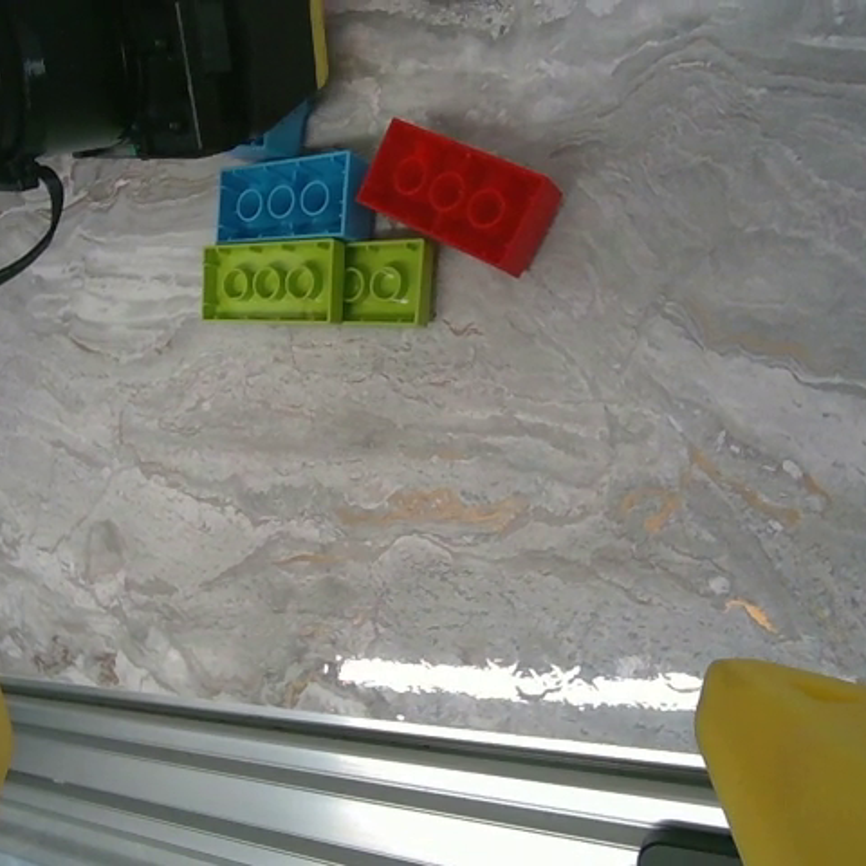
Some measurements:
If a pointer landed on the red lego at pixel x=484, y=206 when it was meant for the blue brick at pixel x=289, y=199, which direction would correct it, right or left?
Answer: left
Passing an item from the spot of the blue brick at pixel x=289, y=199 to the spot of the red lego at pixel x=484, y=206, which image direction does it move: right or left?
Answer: right
